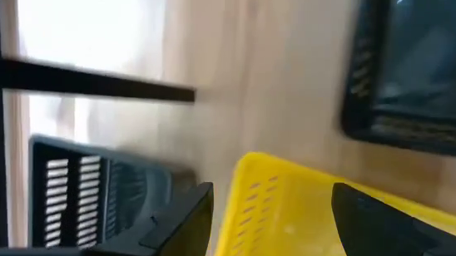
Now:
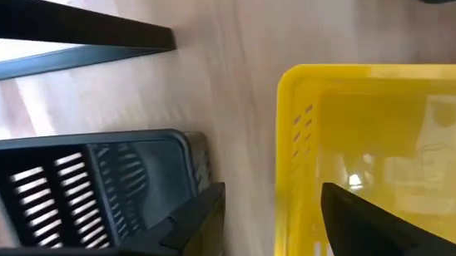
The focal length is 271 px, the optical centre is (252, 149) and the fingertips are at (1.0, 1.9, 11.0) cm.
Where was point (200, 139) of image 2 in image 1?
[189, 175]
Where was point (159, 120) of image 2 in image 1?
[165, 150]
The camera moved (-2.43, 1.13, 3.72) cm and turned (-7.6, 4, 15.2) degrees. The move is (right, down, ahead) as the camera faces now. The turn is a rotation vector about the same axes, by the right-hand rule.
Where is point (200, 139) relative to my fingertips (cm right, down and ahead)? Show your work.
In image 1: (189, 175)
Lens distortion: small
Without the rotation = (189, 175) rotated by (7.6, -4, -15.2) degrees = (174, 158)
Disparity in x = 174 - 200 = -26 px
Pixels from centre = 174 - 252 = -78 px
Depth = (focal length · move right - pixels from centre · move ahead) / disparity = (271 · (-2.43) - (-78) · 3.72) / (-26) = (-658.53 - (-290.16)) / (-26) = -368.37 / (-26) = 14.2 cm
Right of the camera = (x - centre x) · depth / focal length = (200 - 252) · 14.2 / 271 = -2.7 cm
Down from the camera = (y - centre y) · depth / focal length = (139 - 149) · 14.2 / 271 = -0.5 cm
From the fingertips = (right, down, depth) - fingertips = (-2.7, -0.5, 14.2) - (1.0, 1.9, 11.0) = (-3.7, -2.4, 3.2) cm
Between the fingers? no
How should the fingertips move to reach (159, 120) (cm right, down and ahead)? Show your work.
In image 1: (165, 150)
Lens distortion: small
Without the rotation = (165, 150) rotated by (7.6, -4, -15.2) degrees = (142, 140)
Disparity in y = 140 - 120 = 20 px
Pixels from centre = 140 - 149 = -9 px
Depth = (focal length · move down - pixels from centre · move ahead) / disparity = (271 · 1.13 - (-9) · 3.72) / 20 = (306.23 - (-33.48)) / 20 = 339.71 / 20 = 17.0 cm
Right of the camera = (x - centre x) · depth / focal length = (159 - 252) · 17.0 / 271 = -5.8 cm
Down from the camera = (y - centre y) · depth / focal length = (120 - 149) · 17.0 / 271 = -1.8 cm
From the fingertips = (right, down, depth) - fingertips = (-5.8, -1.8, 17.0) - (1.0, 1.9, 11.0) = (-6.8, -3.7, 6.0) cm
Between the fingers? no
